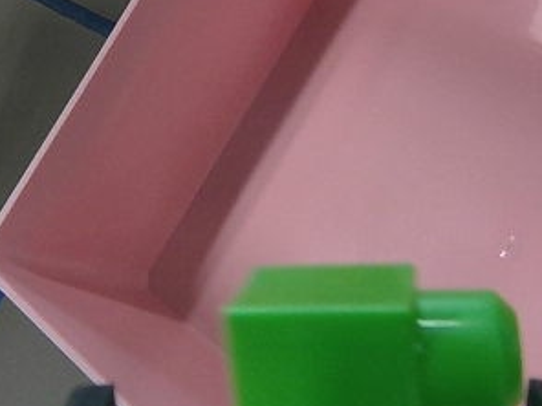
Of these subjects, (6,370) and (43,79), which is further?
(43,79)

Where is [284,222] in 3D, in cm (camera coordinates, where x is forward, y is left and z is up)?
(40.7, -0.6, -0.9)

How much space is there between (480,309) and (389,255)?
0.735 ft

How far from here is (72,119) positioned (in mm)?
353

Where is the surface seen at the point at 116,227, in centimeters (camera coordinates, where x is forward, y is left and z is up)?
(40.1, 7.2, -1.1)

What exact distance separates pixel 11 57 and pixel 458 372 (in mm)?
437

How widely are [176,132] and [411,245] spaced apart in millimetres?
120

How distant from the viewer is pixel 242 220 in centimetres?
41.8

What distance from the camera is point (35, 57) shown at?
0.517m

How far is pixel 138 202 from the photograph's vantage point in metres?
0.403

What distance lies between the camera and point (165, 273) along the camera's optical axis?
0.430m

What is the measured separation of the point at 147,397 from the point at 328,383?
17.6 centimetres

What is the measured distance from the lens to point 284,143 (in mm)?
416

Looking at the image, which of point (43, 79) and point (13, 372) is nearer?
point (13, 372)

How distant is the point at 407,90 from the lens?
39.2 cm

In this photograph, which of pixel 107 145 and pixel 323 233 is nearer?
pixel 107 145

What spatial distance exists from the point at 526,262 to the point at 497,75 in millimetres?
83

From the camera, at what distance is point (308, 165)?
0.408 m

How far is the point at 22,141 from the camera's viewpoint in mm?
505

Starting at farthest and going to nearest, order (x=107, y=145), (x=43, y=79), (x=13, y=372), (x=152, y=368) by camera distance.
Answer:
(x=43, y=79), (x=13, y=372), (x=107, y=145), (x=152, y=368)

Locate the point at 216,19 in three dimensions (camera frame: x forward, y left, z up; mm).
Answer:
(387, 25, 85)

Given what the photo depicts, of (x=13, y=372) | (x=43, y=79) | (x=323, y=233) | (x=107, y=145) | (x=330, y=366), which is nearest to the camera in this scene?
(x=330, y=366)

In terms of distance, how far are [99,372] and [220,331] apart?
0.102 m
